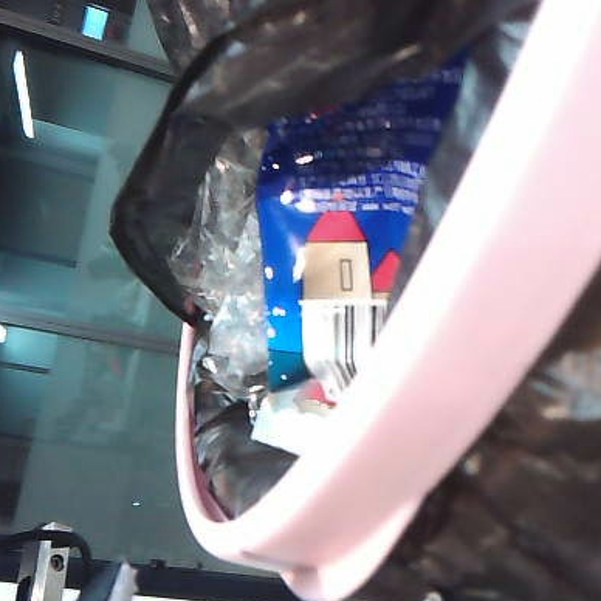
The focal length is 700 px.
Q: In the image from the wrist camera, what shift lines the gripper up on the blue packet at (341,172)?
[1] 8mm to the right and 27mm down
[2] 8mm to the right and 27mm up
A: 2
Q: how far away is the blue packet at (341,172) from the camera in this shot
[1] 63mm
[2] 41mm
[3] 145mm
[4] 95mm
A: 3
